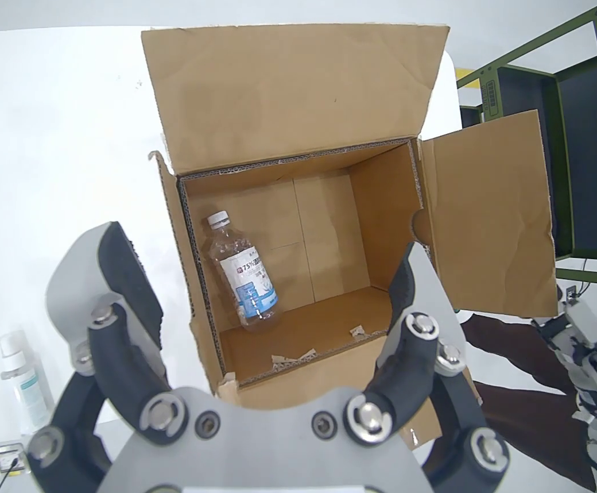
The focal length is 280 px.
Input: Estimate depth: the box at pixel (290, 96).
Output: Close to 0.259 m.
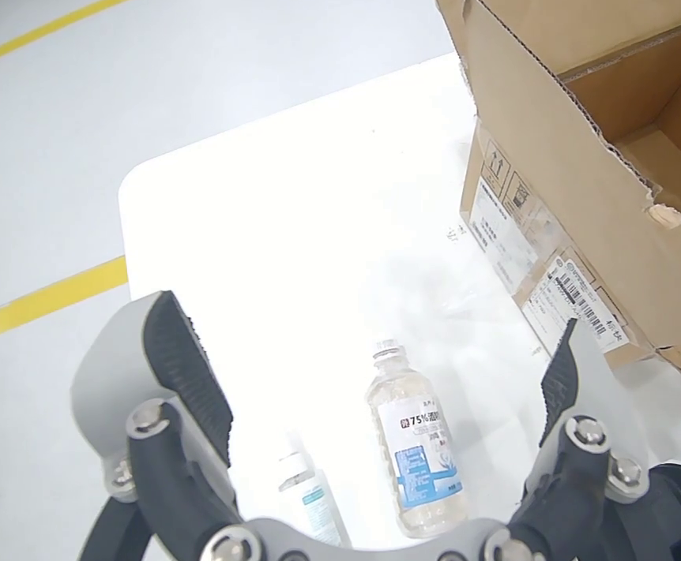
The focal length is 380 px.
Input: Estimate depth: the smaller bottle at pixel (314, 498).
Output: Close to 0.347 m.
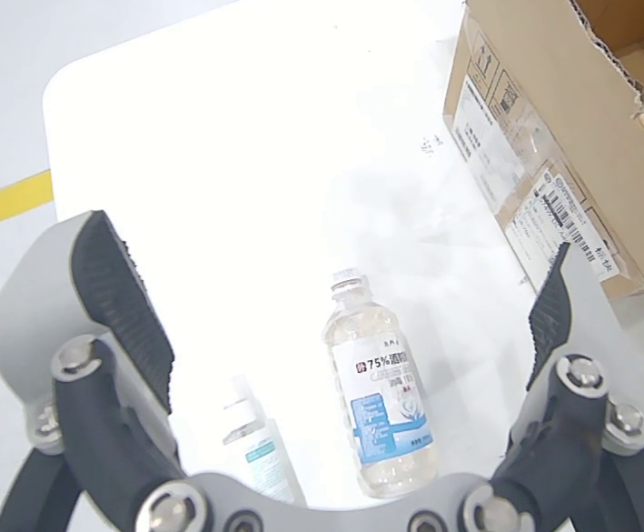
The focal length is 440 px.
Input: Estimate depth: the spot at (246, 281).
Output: Close to 0.439 m.
